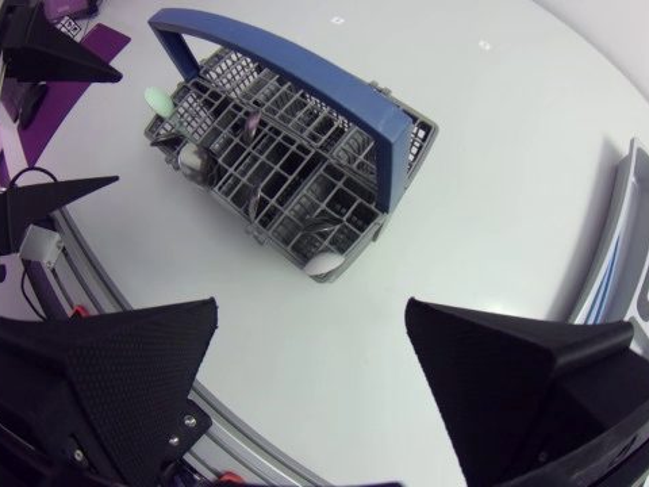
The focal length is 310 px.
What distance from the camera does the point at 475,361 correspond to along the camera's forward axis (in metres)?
0.06

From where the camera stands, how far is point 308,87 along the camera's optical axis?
12.4cm

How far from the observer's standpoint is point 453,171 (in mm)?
329

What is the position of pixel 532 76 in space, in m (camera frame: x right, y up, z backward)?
(0.324, 0.251, -0.342)

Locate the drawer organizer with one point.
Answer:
[637, 215]

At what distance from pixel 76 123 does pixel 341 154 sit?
540mm

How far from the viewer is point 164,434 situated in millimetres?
64

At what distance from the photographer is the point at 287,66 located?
122 millimetres

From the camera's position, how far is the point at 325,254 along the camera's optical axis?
184mm

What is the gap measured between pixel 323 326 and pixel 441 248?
15.0 cm

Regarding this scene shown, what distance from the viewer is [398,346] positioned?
302 millimetres

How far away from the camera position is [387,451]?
0.28 m

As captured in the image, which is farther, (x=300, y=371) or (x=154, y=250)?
(x=154, y=250)

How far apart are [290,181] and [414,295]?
18.0cm

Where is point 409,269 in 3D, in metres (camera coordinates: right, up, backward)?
(0.089, -0.028, -0.315)

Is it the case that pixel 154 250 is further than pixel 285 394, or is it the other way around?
pixel 154 250
